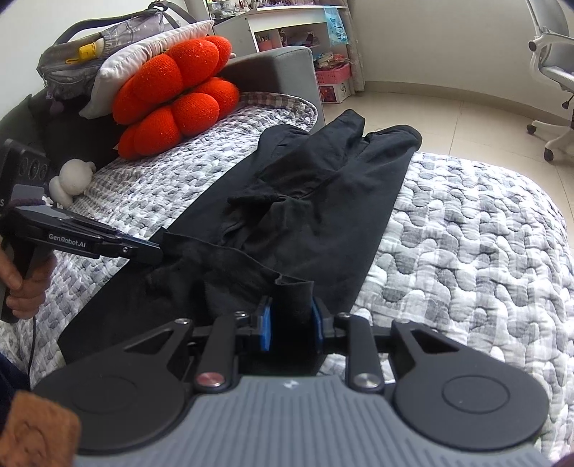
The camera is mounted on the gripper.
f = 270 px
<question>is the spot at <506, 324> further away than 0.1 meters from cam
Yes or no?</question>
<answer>Yes.</answer>
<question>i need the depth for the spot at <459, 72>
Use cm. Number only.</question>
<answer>134.9</answer>
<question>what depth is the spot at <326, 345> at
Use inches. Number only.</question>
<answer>3.5</answer>
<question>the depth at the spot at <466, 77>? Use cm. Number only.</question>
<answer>133.5</answer>
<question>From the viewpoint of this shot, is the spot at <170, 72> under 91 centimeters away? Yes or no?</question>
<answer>Yes.</answer>
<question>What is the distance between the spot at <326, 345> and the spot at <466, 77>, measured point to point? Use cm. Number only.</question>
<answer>214.2</answer>
